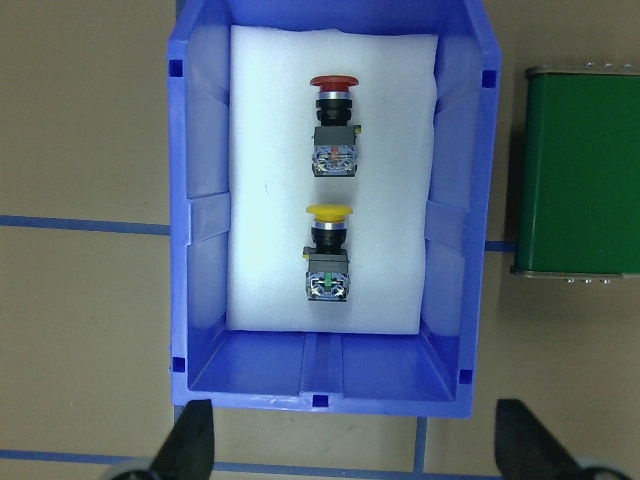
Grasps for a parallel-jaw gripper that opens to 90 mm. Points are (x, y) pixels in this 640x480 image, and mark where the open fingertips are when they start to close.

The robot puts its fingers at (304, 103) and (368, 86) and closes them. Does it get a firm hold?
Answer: Yes

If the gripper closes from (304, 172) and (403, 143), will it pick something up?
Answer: No

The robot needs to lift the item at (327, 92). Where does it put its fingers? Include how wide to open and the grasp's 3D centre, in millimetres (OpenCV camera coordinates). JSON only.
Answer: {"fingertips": [[301, 131], [371, 129]], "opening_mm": 57, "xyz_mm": [11, -91, 380]}

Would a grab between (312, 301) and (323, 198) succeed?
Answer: No

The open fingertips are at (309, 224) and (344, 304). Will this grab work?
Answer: No

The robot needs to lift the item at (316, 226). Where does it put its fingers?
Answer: [[291, 248], [360, 251]]

